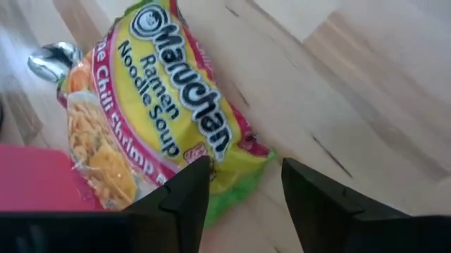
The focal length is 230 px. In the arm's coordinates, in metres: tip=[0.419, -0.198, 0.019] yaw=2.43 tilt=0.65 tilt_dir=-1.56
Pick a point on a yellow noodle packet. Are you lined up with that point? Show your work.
Yellow noodle packet: at (152, 120)
Where the gripper would land if lowered straight down: (252, 165)
Gap right in the image ≈ -0.046 m
Gap up in the image ≈ 0.023 m
Image right, in the arm's axes = (cos(yaw), sin(yaw)) = (cos(2.43), sin(2.43)) = (-0.757, 0.653)
Image up, in the arm's axes = (-sin(yaw), cos(yaw)) = (-0.653, -0.757)
Move = gap right * image right + gap up * image up = -0.046 * (-0.757, 0.653) + 0.023 * (-0.653, -0.757) = (0.020, -0.047) m
Goal = tip + move = (0.419, -0.198) + (0.020, -0.047) = (0.439, -0.245) m
Distance to move = sqrt(0.020^2 + (-0.047)^2) = 0.051 m
Lined up (within 0.02 m)? 0.051 >= 0.02, so no
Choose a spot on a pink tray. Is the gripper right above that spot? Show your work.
Pink tray: at (42, 178)
Where the gripper would land if lowered straight down: (252, 165)
Gap right in the image ≈ -0.167 m
Gap up in the image ≈ -0.015 m
Image right, in the arm's axes = (cos(yaw), sin(yaw)) = (cos(2.43), sin(2.43)) = (-0.757, 0.653)
Image up, in the arm's axes = (-sin(yaw), cos(yaw)) = (-0.653, -0.757)
Move = gap right * image right + gap up * image up = -0.167 * (-0.757, 0.653) + (-0.015) * (-0.653, -0.757) = (0.136, -0.098) m
Goal = tip + move = (0.419, -0.198) + (0.136, -0.098) = (0.555, -0.296) m
Distance to move = sqrt(0.136^2 + (-0.098)^2) = 0.168 m
Lined up (within 0.02 m)? 0.168 >= 0.02, so no
